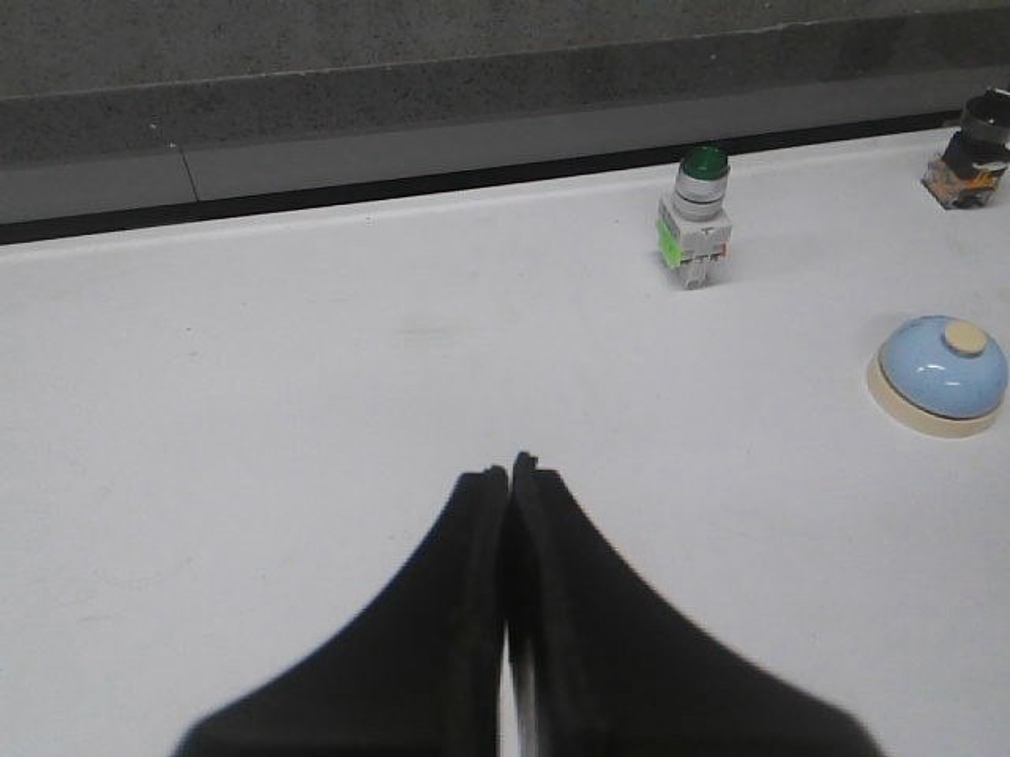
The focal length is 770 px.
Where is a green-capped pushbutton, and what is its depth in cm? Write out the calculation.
Position in the image: (706, 164)
Opposite edges: (682, 162), (728, 162)
Apparent size = 728 − 682 = 46 px
True size ≈ 2.3 cm
Distance = focal length × true size / apparent size = 770 × 2.3 / 46 = 38.5 cm
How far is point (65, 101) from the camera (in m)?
0.425
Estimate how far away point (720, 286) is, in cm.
46.0
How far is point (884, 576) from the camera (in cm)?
34.0
